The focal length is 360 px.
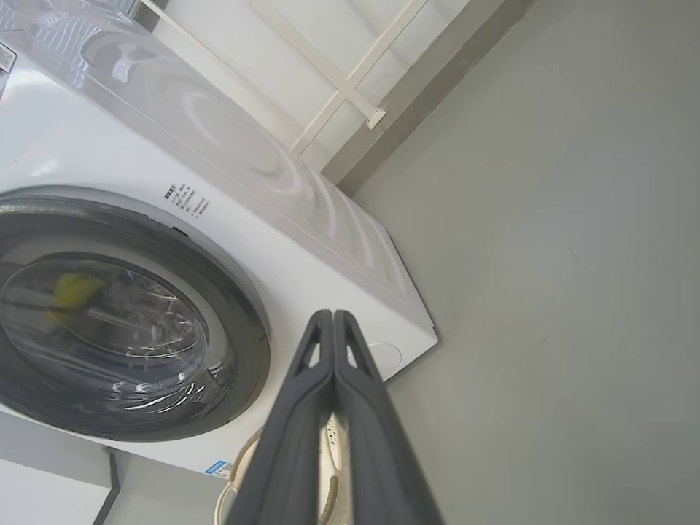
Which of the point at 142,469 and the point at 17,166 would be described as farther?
the point at 142,469

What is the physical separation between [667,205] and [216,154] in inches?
22.80

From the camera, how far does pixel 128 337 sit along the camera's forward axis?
1.782 ft

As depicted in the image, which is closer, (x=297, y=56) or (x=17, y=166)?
(x=17, y=166)

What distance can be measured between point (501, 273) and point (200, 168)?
493mm

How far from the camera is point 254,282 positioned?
472mm

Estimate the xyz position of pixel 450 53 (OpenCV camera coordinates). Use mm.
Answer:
(295, -618, 1068)

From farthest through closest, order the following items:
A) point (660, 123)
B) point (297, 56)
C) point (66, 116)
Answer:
point (297, 56)
point (660, 123)
point (66, 116)

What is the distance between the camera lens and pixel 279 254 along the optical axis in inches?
17.88

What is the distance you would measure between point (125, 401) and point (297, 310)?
0.346m

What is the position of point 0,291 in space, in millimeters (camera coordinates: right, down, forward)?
(-457, 38, 420)

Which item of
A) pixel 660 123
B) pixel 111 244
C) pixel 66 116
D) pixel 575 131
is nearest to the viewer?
pixel 66 116

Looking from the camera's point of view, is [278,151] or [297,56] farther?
[297,56]

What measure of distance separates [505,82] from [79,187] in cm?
95.6

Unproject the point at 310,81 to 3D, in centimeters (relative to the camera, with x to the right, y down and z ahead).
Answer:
(-12.0, -54.8, 106.7)

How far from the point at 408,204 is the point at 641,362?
637 mm

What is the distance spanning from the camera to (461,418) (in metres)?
0.527

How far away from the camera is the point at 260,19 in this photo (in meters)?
0.960

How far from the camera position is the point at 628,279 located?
46.0 cm

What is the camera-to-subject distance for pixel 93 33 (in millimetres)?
429

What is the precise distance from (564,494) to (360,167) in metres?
0.937

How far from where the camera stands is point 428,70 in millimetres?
1109

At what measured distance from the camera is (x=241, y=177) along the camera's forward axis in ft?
1.518
